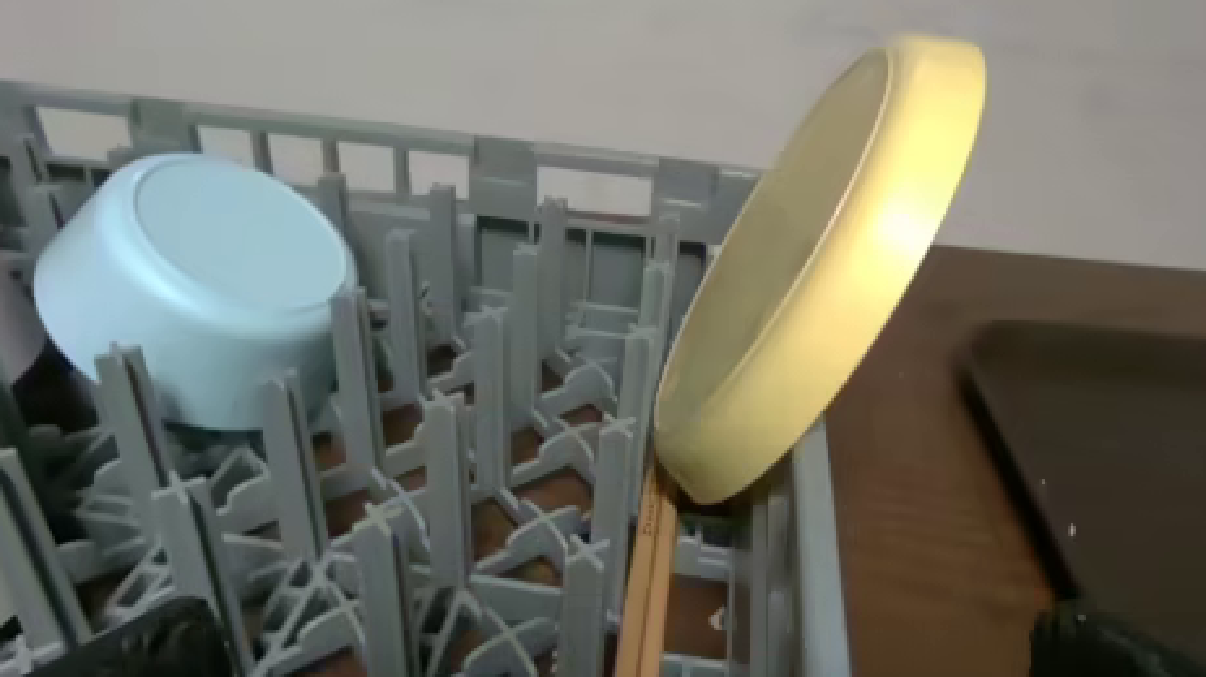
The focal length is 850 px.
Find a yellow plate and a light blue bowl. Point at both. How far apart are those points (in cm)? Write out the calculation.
Yellow plate: pixel (840, 220), depth: about 22.9 cm
Light blue bowl: pixel (196, 266), depth: about 30.4 cm
Offset in the image plane: about 21.3 cm
Depth offset = 30.4 - 22.9 = 7.5 cm
Straight-line distance = sqrt(offset in the image plane^2 + depth offset^2) = sqrt(21.3^2 + 7.5^2) = 22.6 cm
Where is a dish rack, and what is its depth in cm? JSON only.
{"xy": [399, 561], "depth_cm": 21.4}
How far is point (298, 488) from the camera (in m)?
0.278
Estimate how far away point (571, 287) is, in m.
0.466
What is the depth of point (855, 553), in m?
0.340
